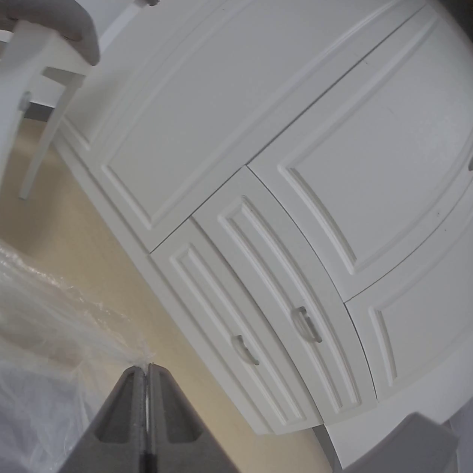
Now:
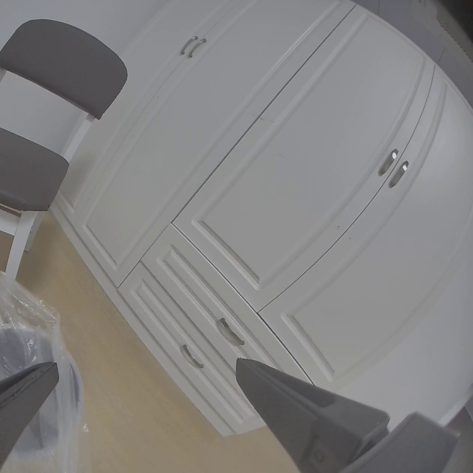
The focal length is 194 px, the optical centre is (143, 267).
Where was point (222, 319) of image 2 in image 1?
[301, 308]
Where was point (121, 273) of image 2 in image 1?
[157, 233]
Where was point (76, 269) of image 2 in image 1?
[91, 225]
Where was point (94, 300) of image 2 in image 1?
[116, 268]
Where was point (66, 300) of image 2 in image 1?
[78, 268]
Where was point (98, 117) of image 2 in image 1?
[151, 3]
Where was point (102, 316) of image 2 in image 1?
[128, 292]
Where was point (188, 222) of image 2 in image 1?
[272, 168]
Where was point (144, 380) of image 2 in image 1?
[182, 378]
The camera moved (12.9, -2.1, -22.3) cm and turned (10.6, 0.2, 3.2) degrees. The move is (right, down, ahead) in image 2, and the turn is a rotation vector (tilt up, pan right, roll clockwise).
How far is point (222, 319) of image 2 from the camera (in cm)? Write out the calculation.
Match in image 1: (301, 308)
Lens distortion: too large to triangulate
Depth by eye ~ 57.8 cm
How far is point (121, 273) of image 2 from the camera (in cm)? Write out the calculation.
Match in image 1: (157, 233)
Lens distortion: small
With the camera's turn undone = (157, 233) rotated by (-10.6, -0.2, -3.2) degrees = (155, 269)
Disparity in x = 155 - 121 = 34 px
Pixels from centre = 155 - 143 = 12 px
Depth = (focal length * move right - pixels from centre * move ahead) / disparity = (194 * 12.9 - 12 * (-22.3)) / 34 = (2502.6 - (-267.6)) / 34 = 2770.2 / 34 = 81.5 cm
